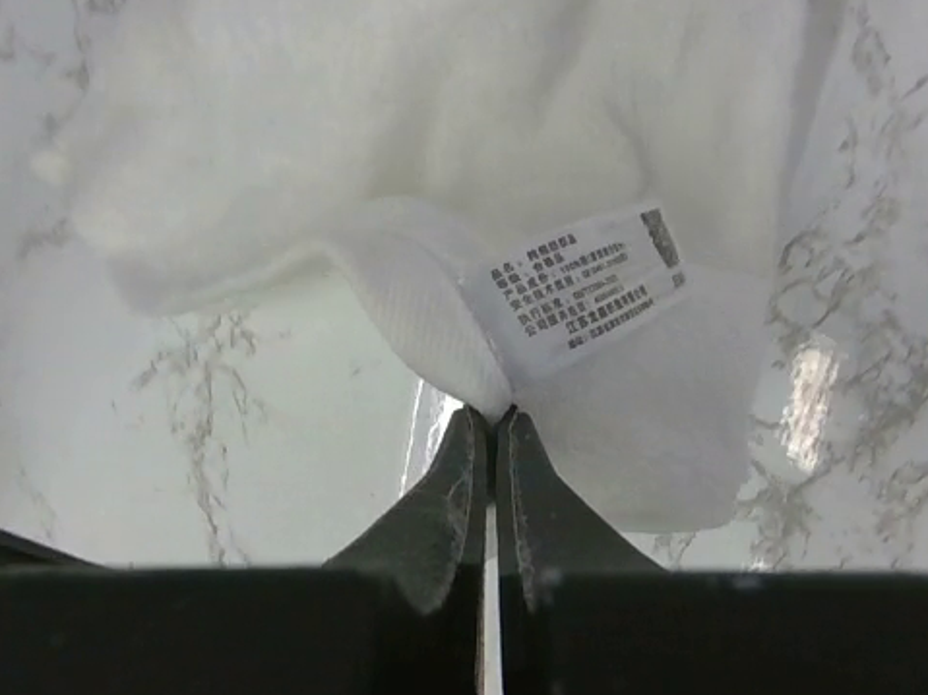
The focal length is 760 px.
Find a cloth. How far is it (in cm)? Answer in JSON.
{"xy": [527, 45], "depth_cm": 25.3}
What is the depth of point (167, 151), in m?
0.28
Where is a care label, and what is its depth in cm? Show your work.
Position in the image: (591, 281)
Edge pixels: (552, 232), (608, 343)
Span in pixels = √((608 - 552)² + (343 - 232)²) = 124 px
True span ≈ 2.6 cm
Distance = focal length × true span / span in pixels = 760 × 2.6 / 124 = 15.9 cm
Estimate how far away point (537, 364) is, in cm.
14.9
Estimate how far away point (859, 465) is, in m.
0.27
